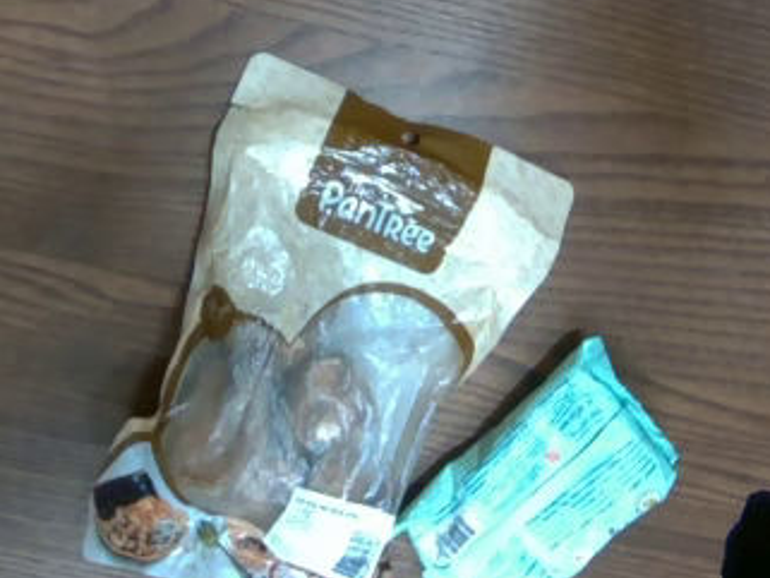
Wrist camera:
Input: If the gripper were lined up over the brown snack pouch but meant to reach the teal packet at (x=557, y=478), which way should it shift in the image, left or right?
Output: Right.
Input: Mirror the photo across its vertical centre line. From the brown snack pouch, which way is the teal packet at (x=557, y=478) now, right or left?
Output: Left.
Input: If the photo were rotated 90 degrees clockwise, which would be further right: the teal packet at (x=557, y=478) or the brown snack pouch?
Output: The brown snack pouch.
